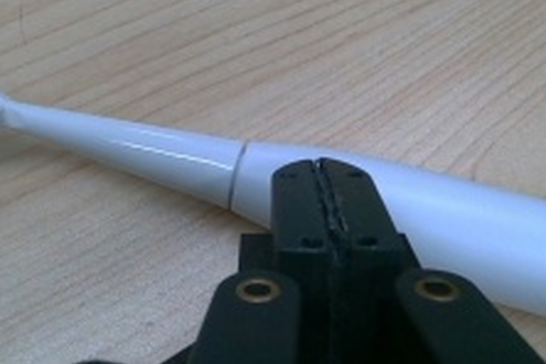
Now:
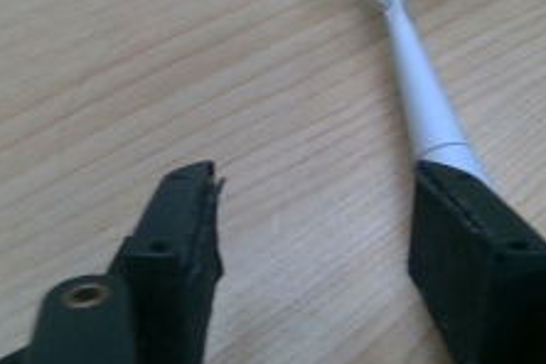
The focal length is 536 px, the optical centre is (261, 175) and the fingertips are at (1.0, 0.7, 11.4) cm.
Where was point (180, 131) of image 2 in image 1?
[153, 4]
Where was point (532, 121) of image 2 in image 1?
[523, 11]
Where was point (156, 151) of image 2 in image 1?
[127, 21]
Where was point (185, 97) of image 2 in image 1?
out of view
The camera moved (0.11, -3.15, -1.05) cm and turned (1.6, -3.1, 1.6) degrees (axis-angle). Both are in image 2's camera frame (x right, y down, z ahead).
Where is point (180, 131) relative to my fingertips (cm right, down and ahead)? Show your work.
Same point in image 1: (153, 4)
Lens distortion: small
Corrected for the turn = (153, 4) rotated by (-1.6, 3.1, -1.6) degrees = (179, 25)
Parallax in y = 25 − 131 = -106 px
Pixels from centre = 25 − 175 = -150 px
Depth = (focal length × move down − pixels from centre × move ahead) / parallax = (536 × (-3.15) − (-150) × (-1.05)) / (-106) = (-1688.4 − 157.5) / (-106) = -1845.9 / (-106) = 17.4 cm
Right of the camera = (x − centre x) × depth / focal length = (180 − 261) × 17.4 / 536 = -2.6 cm
Down from the camera = (y − centre y) × depth / focal length = (131 − 175) × 17.4 / 536 = -1.4 cm
Offset = (right, down, depth) − fingertips = (-2.6, -1.4, 17.4) − (1.0, 0.7, 11.4) = (-3.6, -2.1, 6.0) cm
Between the fingers? no
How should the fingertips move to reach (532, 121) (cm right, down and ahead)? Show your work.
Same point in image 1: (523, 11)
Lens distortion: small
Corrected for the turn = (523, 11) rotated by (-1.6, 3.1, -1.6) degrees = (553, 15)
Parallax in y = 15 − 121 = -106 px
Pixels from centre = 15 − 175 = -160 px
Depth = (focal length × move down − pixels from centre × move ahead) / parallax = (536 × (-3.15) − (-160) × (-1.05)) / (-106) = (-1688.4 − 168) / (-106) = -1856.4 / (-106) = 17.5 cm
Right of the camera = (x − centre x) × depth / focal length = (532 − 261) × 17.5 / 536 = 8.8 cm
Down from the camera = (y − centre y) × depth / focal length = (121 − 175) × 17.5 / 536 = -1.8 cm
Offset = (right, down, depth) − fingertips = (8.8, -1.8, 17.5) − (1.0, 0.7, 11.4) = (7.8, -2.5, 6.1) cm
Between the fingers? no
